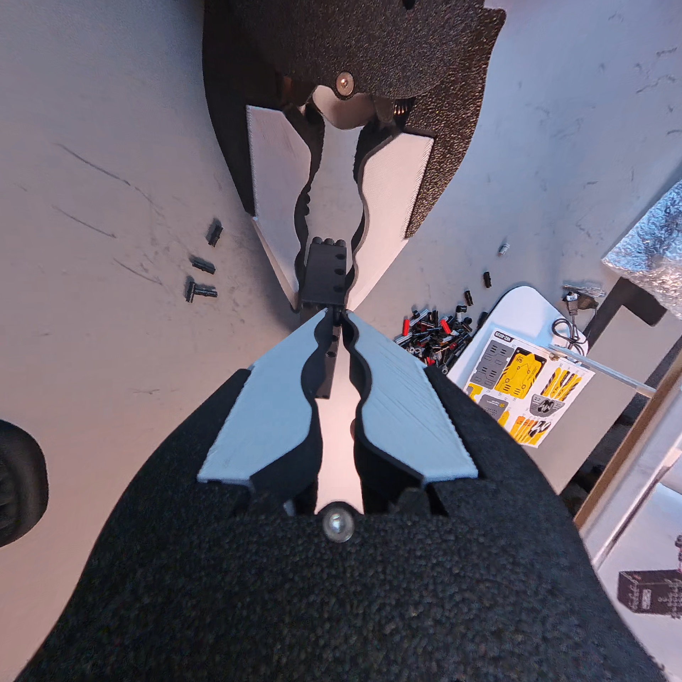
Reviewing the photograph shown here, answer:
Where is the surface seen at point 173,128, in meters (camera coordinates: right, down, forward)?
(-0.111, -0.140, 0.189)

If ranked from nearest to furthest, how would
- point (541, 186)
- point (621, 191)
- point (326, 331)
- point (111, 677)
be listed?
point (111, 677), point (326, 331), point (541, 186), point (621, 191)

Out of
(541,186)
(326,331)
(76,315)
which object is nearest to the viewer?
(326,331)

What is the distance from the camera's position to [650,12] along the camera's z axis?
0.789 feet

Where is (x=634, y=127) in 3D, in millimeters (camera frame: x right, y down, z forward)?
(280, -204, 273)

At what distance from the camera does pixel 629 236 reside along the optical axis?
1.023 ft

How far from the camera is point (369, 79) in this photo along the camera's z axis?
0.300ft

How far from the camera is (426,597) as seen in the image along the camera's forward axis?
0.04m

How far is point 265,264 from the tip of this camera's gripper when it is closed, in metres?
0.11

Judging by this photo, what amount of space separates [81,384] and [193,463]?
0.23 m

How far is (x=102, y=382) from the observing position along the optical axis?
0.756ft

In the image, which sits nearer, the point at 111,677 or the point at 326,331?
the point at 111,677

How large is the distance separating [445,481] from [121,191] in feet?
0.83

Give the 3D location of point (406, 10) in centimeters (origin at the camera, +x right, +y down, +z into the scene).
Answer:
(1.8, -9.3, 8.1)

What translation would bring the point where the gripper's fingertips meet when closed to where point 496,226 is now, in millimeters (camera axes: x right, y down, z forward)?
(149, -95, 120)

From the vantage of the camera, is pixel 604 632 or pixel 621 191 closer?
pixel 604 632

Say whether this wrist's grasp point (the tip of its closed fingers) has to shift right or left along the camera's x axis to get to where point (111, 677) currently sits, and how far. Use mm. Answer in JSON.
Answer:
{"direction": "left", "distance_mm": 29}

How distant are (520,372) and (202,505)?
0.36m

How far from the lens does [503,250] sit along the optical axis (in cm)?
27.9

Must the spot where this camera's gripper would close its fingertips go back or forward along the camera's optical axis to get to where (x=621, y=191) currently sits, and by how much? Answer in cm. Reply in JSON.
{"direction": "forward", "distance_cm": 14.2}

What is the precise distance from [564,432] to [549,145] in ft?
1.22

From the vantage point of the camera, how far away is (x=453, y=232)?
26.5 cm

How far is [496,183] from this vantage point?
25.8 cm

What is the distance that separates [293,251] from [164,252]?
5.09 inches

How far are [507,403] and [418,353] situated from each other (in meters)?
0.14

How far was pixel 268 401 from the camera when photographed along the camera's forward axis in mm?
82
